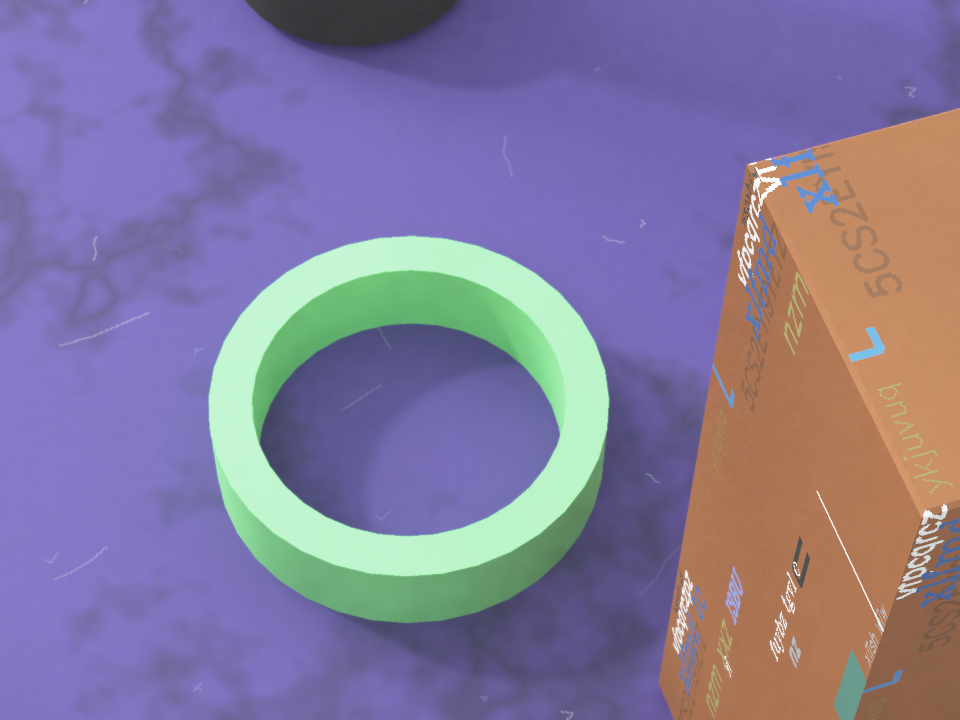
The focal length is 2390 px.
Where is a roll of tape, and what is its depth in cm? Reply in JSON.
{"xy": [393, 297], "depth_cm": 60.9}
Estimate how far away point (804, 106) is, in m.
0.660
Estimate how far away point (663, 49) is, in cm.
67.1
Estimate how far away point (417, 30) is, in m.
0.668
